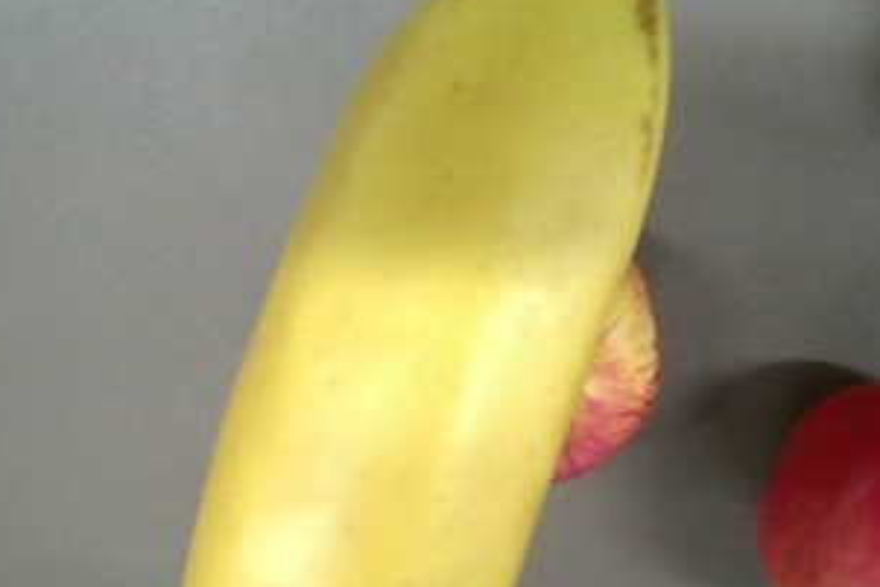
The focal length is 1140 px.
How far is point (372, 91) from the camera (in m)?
0.130
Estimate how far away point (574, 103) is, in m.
0.121
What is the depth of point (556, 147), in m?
0.120
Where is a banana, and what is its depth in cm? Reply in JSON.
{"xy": [472, 223], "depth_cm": 11.9}
